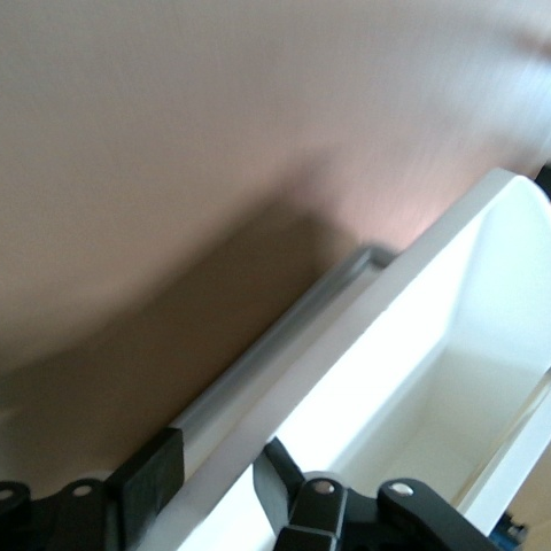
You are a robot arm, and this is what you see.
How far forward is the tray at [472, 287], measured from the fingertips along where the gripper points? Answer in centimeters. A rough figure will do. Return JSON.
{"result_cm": 11}
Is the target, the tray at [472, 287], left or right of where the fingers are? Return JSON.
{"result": "right"}
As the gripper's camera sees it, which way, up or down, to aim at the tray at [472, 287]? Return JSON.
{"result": "up"}
